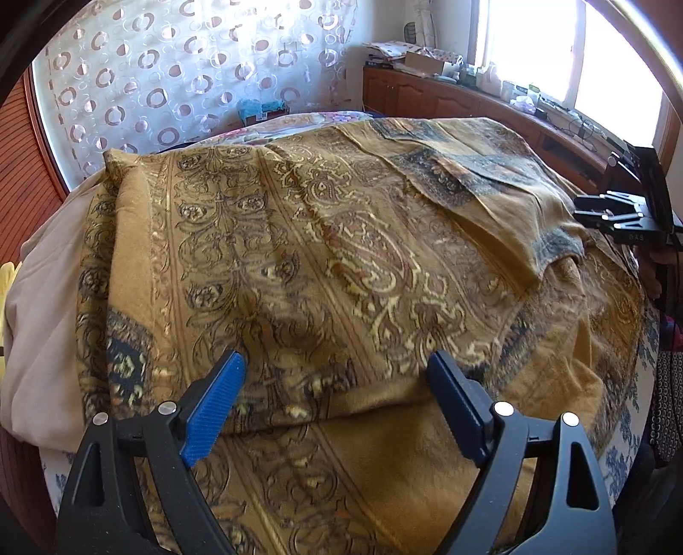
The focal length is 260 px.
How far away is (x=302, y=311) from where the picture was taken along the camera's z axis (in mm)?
133

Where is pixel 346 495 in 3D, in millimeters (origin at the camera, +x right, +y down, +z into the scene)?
(4, 85, 84)

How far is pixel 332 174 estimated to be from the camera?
0.677ft

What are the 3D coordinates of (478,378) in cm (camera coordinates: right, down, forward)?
(7.0, 4.4, 11.1)

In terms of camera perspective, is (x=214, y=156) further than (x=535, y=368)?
Yes

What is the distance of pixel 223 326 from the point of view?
5.13 inches

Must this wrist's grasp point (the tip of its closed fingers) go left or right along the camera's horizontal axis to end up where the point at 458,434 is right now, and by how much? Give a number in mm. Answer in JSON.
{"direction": "right", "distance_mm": 41}

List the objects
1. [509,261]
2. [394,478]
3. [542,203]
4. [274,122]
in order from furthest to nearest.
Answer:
[274,122] → [542,203] → [509,261] → [394,478]

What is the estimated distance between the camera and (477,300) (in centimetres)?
14.0

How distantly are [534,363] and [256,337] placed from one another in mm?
155

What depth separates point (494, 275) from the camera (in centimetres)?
15.1

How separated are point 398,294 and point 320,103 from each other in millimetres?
2112

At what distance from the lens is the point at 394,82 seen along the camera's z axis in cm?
143.8

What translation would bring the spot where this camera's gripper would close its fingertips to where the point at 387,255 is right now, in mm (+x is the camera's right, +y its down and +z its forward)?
(32, -55, 25)

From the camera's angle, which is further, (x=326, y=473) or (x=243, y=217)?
(x=243, y=217)

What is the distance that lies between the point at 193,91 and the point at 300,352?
1.980 meters

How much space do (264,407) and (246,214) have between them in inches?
5.29

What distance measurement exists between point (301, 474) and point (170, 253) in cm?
15.1

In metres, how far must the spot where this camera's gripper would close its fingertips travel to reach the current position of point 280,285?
0.049

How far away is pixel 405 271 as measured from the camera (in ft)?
0.486

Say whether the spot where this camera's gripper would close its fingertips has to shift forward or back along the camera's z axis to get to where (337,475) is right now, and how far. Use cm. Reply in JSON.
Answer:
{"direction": "back", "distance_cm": 4.1}

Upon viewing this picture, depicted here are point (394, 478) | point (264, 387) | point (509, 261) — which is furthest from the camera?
point (509, 261)

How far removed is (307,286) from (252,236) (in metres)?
0.059

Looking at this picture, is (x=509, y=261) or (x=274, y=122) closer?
(x=509, y=261)

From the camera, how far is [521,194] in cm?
18.3

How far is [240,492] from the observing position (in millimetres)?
81

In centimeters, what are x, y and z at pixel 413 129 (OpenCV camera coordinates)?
(10.4, -21.1, 29.5)
